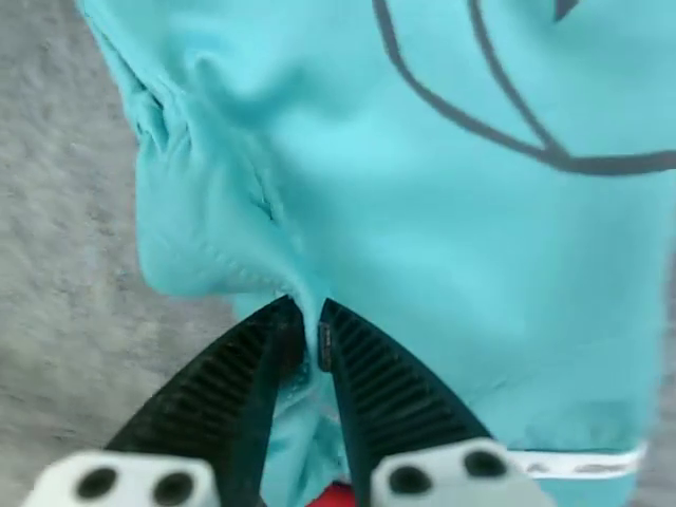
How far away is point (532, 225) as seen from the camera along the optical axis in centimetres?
13.0

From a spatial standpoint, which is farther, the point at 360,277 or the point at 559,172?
the point at 360,277

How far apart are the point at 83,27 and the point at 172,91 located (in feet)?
0.105

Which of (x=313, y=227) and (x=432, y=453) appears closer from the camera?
(x=432, y=453)

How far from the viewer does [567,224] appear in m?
0.128

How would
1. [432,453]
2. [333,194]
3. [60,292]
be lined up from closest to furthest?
[432,453] → [333,194] → [60,292]

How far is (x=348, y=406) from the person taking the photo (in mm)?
95

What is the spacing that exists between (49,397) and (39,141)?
123mm

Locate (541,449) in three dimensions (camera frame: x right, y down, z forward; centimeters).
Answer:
(6.7, 6.5, 15.5)

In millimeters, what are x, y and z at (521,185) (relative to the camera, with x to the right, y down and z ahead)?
(50, -16, 127)

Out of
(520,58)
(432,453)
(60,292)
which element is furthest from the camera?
(60,292)

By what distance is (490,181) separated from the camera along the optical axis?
128 mm

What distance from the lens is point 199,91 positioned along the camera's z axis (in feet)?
0.435

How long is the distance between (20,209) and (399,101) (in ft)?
0.446

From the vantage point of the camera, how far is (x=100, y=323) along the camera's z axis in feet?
0.617

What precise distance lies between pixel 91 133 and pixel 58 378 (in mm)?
118

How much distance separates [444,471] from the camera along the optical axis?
0.244ft

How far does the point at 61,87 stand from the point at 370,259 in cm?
10.5

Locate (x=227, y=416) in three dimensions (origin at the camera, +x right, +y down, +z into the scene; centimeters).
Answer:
(-1.9, 3.2, 8.9)

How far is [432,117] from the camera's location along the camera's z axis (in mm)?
125

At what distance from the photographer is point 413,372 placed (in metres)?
0.101

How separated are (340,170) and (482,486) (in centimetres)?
8.8
